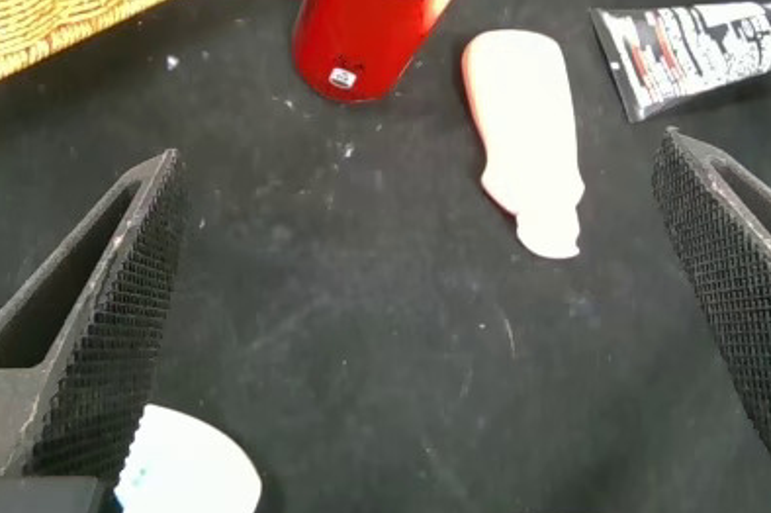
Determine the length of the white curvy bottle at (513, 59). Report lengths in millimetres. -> 116 mm
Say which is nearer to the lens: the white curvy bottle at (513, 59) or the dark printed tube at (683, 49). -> The white curvy bottle
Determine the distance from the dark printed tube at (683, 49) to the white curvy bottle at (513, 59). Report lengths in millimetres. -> 126 mm
